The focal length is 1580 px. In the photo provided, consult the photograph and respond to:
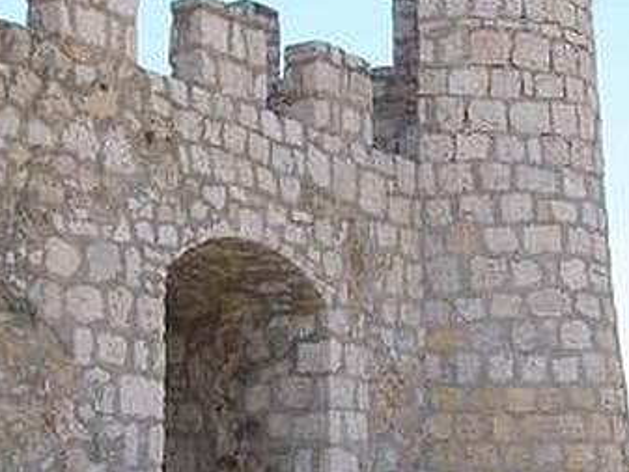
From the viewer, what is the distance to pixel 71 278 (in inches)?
332

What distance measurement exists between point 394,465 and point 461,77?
2.86 m

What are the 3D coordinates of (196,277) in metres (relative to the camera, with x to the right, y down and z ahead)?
(-0.77, 0.27, 10.39)

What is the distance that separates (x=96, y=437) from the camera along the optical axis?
841 centimetres

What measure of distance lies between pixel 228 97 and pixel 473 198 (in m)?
2.35

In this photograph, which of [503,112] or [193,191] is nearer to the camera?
[193,191]

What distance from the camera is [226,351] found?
35.3 feet

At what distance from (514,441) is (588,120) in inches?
99.3

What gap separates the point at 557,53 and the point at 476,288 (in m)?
1.91

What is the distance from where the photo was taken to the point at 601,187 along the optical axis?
38.4ft

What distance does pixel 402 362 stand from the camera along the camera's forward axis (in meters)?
11.0

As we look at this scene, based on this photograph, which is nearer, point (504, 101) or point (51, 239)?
point (51, 239)

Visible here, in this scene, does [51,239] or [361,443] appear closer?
[51,239]

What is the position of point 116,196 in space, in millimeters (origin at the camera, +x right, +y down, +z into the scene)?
(-1097, -216, 8804)

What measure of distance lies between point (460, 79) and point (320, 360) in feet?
8.22

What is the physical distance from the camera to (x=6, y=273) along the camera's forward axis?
26.6ft

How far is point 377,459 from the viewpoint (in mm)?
10607

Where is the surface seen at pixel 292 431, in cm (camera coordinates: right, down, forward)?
(-15, 129, 1031)

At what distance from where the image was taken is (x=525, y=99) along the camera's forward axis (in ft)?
37.7

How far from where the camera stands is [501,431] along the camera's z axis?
10.9 metres

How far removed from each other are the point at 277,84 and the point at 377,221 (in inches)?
46.0
